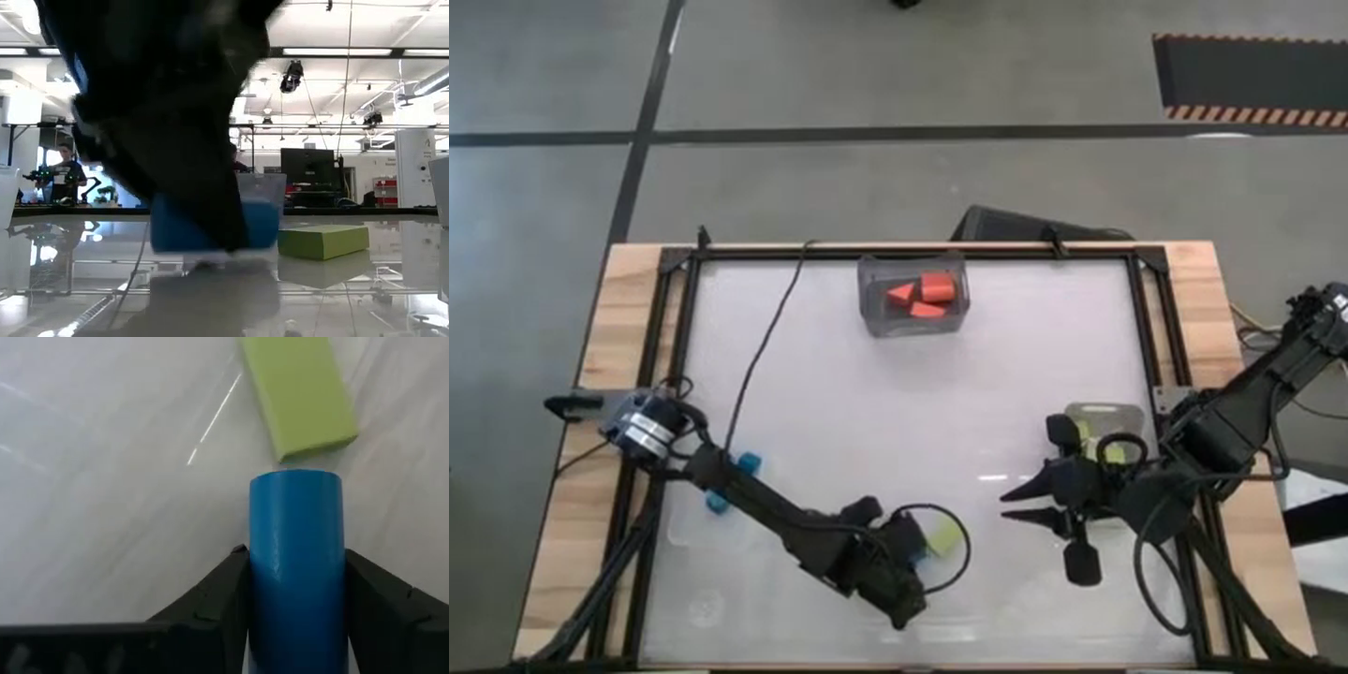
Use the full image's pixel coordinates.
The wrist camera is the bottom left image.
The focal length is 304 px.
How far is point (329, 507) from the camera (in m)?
0.09
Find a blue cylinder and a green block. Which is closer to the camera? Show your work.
Blue cylinder: at (297, 572), depth ≈ 8.2 cm
Green block: at (298, 392), depth ≈ 11.0 cm
Depths: 8.2 < 11.0
Answer: blue cylinder
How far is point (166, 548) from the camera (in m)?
0.11
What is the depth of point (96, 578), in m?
0.11
